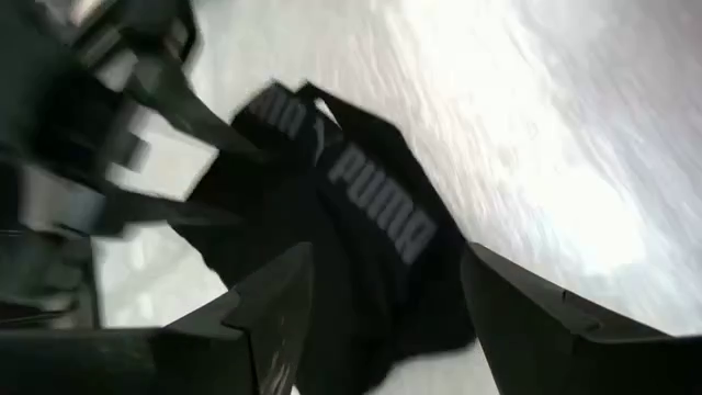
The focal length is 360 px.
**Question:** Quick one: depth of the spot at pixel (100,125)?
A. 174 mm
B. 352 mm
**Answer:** A.

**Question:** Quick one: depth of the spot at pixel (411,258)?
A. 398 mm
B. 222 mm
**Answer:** B.

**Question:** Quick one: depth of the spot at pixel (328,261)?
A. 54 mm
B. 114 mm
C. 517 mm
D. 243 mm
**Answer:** D.

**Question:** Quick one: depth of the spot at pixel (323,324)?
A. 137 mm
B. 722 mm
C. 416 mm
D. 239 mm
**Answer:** D.

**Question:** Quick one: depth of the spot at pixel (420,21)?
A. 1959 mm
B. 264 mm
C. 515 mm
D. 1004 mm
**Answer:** B.

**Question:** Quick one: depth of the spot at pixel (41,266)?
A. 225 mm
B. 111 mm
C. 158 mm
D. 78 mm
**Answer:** C.

